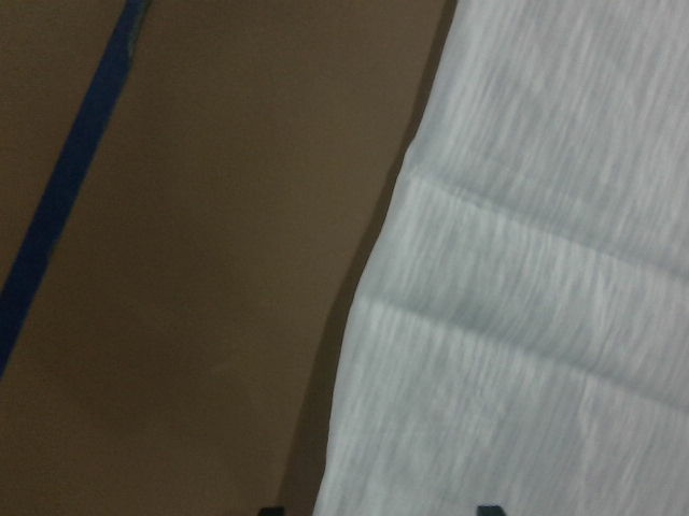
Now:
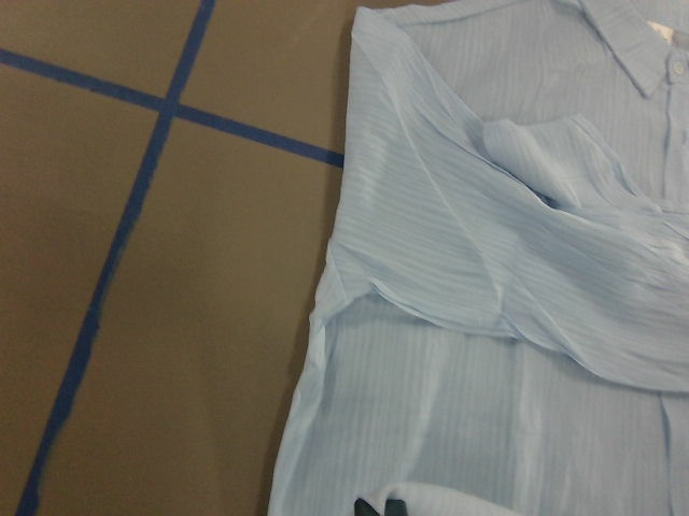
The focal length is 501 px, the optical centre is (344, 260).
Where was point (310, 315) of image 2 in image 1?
out of view
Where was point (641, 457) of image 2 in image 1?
out of view
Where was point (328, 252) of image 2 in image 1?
out of view
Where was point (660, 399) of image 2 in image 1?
out of view
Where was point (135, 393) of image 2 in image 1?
out of view
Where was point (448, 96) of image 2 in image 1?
out of view
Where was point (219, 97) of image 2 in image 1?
out of view
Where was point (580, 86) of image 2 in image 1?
out of view
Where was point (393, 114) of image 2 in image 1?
out of view
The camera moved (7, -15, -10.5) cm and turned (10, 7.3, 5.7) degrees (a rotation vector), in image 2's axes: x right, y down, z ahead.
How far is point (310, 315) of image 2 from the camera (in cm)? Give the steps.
In image 1: out of view, so can't triangulate
Depth by eye ≈ 31.7 cm
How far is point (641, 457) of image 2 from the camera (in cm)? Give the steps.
In image 1: out of view, so can't triangulate
Depth by eye ≈ 33.9 cm
